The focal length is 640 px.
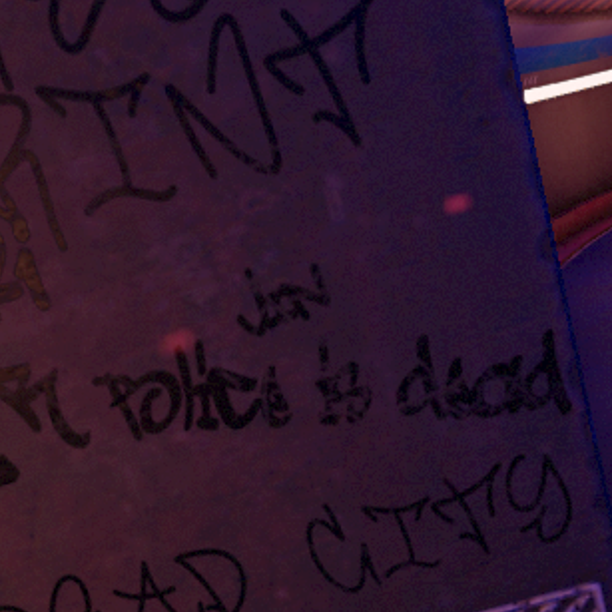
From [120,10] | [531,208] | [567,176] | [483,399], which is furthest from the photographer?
[567,176]

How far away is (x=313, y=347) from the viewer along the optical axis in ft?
8.88

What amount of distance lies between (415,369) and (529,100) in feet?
117

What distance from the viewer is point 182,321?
2682 mm

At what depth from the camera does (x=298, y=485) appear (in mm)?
2837

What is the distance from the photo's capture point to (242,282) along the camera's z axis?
2.64 m

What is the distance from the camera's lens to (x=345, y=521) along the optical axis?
287 cm

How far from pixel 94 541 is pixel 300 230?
5.32 ft

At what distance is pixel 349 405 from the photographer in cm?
276

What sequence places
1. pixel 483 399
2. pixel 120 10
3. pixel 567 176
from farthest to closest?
pixel 567 176, pixel 483 399, pixel 120 10

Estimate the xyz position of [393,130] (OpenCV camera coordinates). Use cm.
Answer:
(36, -71, 251)

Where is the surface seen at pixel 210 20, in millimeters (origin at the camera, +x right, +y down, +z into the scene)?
(-366, -1111, 2425)

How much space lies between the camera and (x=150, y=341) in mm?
2701

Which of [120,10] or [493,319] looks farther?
[493,319]

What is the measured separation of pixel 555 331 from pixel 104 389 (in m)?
1.92

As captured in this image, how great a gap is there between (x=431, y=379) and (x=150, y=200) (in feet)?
4.55

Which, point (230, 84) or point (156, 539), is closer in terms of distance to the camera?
point (230, 84)

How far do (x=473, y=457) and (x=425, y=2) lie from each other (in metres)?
1.91

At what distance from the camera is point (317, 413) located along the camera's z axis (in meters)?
2.77

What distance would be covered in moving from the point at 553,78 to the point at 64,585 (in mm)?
37574

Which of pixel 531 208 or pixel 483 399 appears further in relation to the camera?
pixel 483 399

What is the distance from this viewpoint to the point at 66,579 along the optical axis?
293 cm

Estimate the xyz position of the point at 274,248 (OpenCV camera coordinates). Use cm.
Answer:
(-12, -24, 261)
